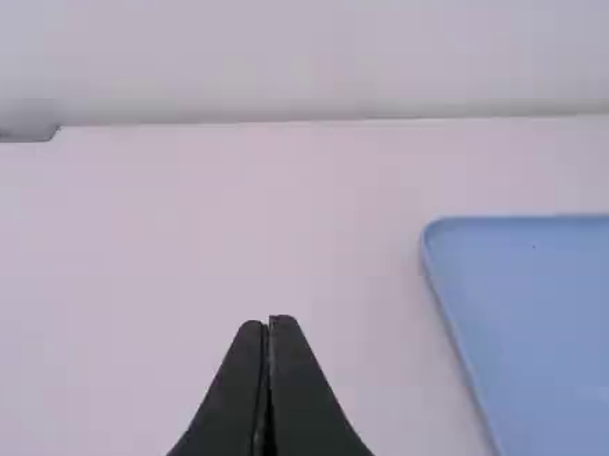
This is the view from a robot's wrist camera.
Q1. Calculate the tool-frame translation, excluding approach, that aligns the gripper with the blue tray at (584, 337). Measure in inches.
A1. Right: 7.5 in, down: 6.8 in

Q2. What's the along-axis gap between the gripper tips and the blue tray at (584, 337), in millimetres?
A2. ~176 mm

